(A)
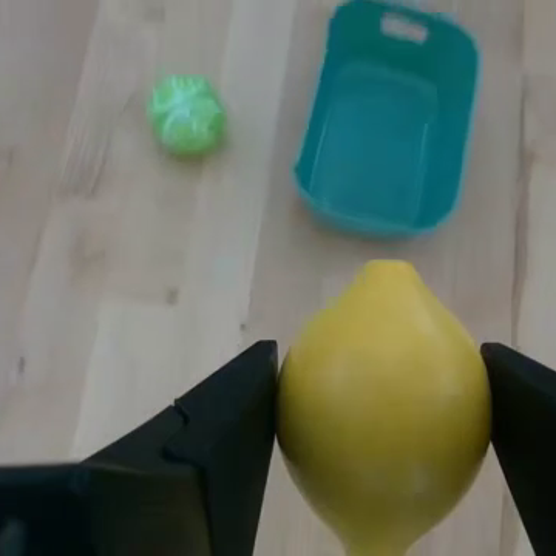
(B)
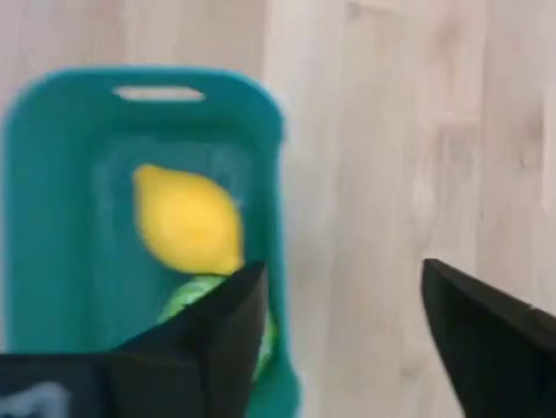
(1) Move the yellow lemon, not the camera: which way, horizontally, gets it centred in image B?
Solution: right
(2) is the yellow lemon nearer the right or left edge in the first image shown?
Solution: right
